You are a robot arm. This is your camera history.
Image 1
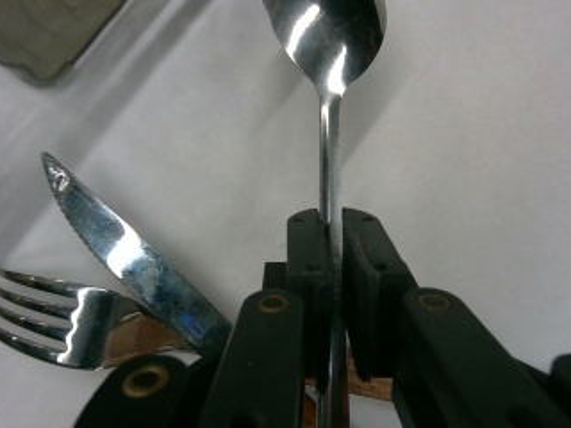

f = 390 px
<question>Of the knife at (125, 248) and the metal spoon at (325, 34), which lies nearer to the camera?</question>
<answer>the metal spoon</answer>
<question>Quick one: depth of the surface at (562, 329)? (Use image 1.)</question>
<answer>5.2 inches</answer>
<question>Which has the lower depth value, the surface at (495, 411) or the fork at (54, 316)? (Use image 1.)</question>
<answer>the surface at (495, 411)</answer>
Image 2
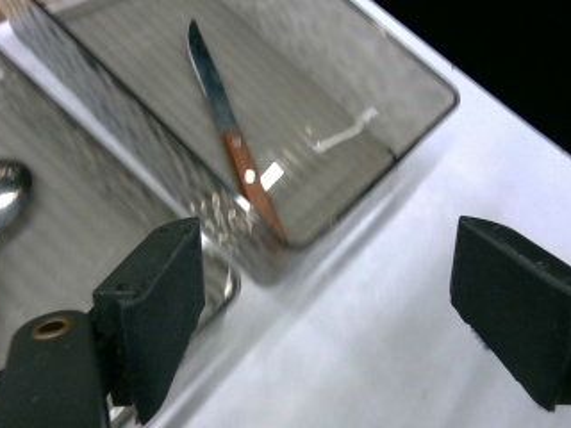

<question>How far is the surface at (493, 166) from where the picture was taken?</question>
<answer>12.5 inches</answer>
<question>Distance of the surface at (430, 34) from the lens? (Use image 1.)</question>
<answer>5.6 inches</answer>
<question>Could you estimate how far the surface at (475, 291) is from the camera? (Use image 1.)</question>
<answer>5.2 inches</answer>
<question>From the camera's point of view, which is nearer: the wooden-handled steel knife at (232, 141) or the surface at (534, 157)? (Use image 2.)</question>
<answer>the wooden-handled steel knife at (232, 141)</answer>
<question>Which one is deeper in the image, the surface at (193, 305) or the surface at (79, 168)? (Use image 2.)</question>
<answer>the surface at (79, 168)</answer>
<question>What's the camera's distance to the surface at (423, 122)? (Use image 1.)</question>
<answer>5.5 inches</answer>
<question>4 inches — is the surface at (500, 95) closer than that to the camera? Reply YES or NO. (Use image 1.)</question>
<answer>NO</answer>
